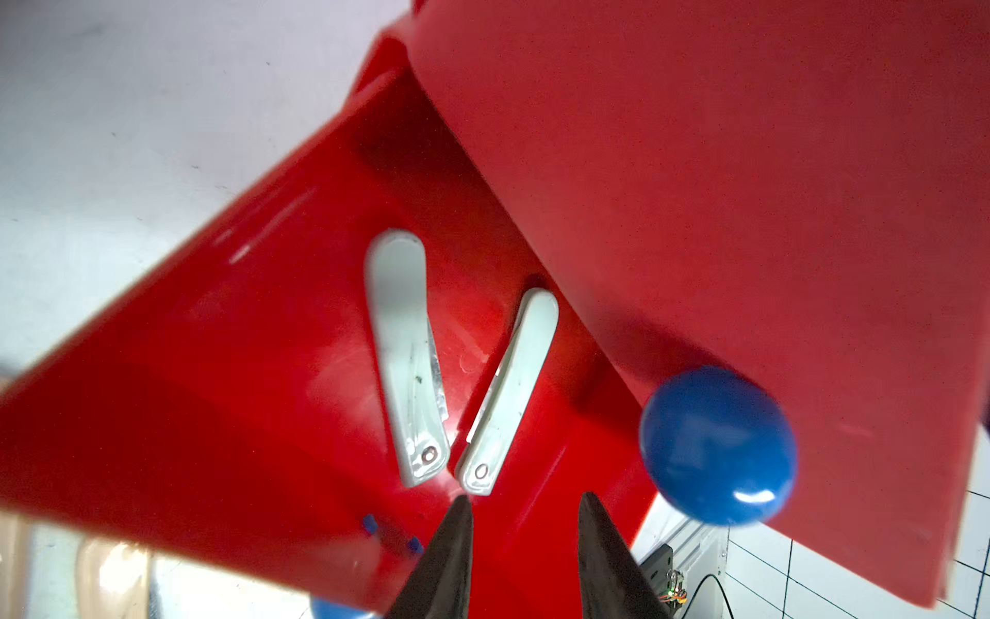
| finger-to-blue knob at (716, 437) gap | 57 millimetres. |
